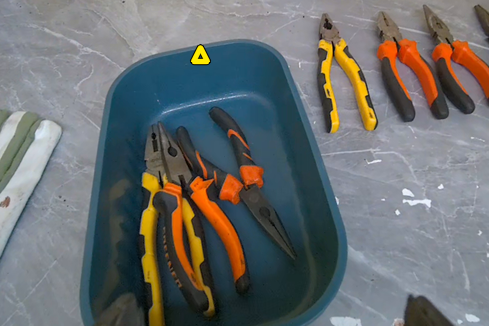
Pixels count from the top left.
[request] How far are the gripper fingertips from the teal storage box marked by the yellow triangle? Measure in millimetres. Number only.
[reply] 266
